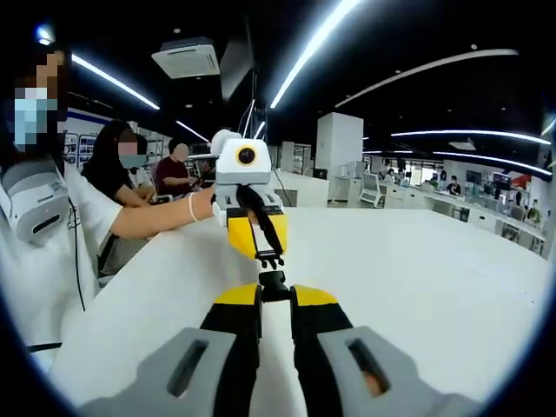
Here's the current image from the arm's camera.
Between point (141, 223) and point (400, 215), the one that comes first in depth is point (141, 223).
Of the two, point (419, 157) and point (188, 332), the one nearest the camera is point (188, 332).
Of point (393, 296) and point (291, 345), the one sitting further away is point (393, 296).
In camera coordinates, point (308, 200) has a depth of 84 inches.
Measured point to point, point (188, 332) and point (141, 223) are 13 inches apart.
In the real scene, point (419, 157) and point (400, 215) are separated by 217 inches, point to point.
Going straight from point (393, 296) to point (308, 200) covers 78 inches.
